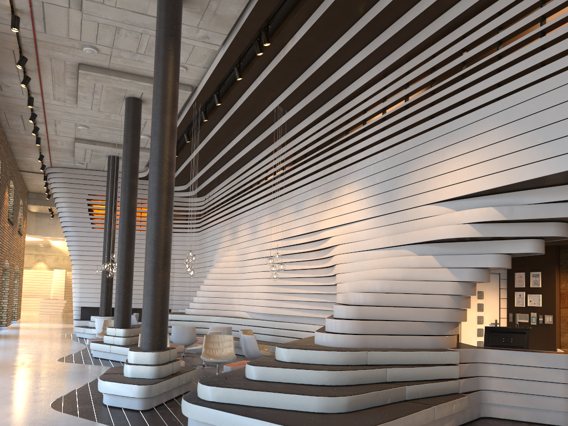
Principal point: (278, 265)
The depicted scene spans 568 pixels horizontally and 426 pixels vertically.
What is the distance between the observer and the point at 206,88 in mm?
10533

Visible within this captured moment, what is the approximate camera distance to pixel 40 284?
34750 millimetres

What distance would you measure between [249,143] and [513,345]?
28.4ft

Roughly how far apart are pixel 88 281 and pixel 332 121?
1294cm

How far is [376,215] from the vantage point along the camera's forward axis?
7970mm

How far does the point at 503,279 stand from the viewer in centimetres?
902

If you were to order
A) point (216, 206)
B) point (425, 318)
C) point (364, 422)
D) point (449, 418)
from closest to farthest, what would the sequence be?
point (364, 422) → point (449, 418) → point (425, 318) → point (216, 206)

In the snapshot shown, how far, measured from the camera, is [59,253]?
37375mm

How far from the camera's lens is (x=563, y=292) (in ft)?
26.7

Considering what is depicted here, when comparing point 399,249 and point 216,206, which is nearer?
point 399,249

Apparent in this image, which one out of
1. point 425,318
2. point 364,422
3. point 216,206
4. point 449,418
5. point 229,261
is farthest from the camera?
point 216,206

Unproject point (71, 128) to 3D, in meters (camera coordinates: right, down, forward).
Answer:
(-5.93, -3.93, 14.04)

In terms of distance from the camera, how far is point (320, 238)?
980 cm

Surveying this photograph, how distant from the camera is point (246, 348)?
958 cm

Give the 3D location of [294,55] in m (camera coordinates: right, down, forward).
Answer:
(0.28, -3.70, 8.62)

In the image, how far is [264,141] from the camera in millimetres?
12282

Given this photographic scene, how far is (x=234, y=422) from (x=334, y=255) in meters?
5.27

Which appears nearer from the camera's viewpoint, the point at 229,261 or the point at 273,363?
the point at 273,363

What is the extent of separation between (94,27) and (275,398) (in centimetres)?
734

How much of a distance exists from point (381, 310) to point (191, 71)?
22.2 ft

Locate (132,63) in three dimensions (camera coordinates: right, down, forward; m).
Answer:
(-2.96, -4.10, 9.90)

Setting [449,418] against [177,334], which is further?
[177,334]

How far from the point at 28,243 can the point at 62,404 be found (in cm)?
3159
